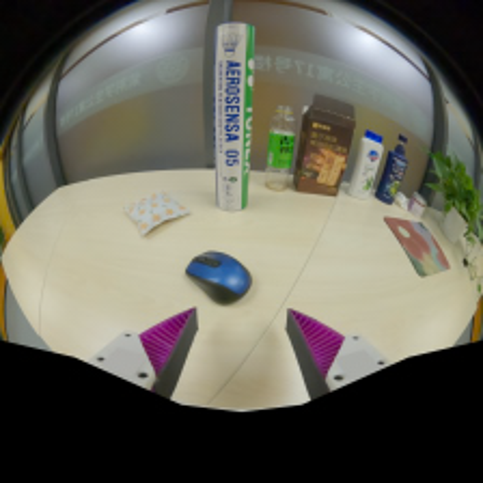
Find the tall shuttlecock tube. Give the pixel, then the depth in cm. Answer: <231, 113>, 24.8 centimetres
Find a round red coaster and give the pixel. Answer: There isn't a round red coaster in this view.
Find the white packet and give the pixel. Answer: <154, 212>
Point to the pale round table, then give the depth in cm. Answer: <87, 249>, 28.8 centimetres
